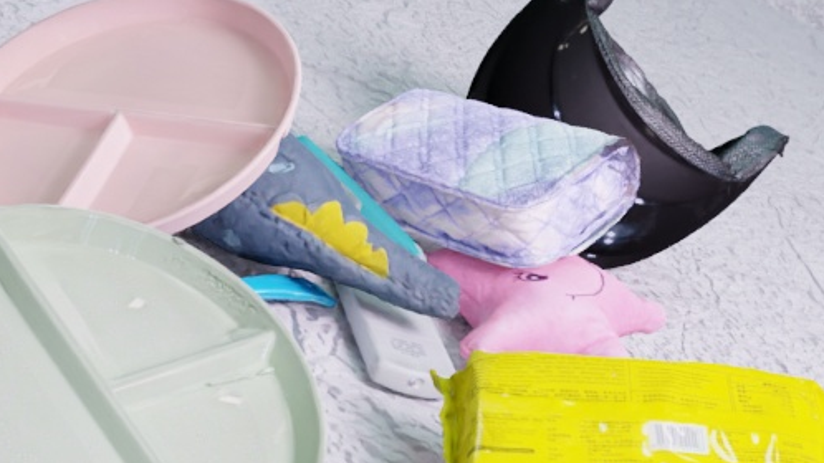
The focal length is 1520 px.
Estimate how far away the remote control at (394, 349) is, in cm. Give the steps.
Edge pixels: (335, 284), (439, 399)
Real size across the line of sight ≈ 10.3 cm
Apparent size = √((439 − 335)² + (399 − 284)²) = 155 px
Depth = focal length × real size ÷ apparent size = 1520 × 10.3 ÷ 155 = 101.0 cm
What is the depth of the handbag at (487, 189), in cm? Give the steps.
Edge pixels: (335, 141), (626, 214)
Real size across the line of sight ≈ 21.5 cm
Apparent size = √((626 − 335)² + (214 − 141)²) = 300 px
Depth = focal length × real size ÷ apparent size = 1520 × 21.5 ÷ 300 = 108.9 cm
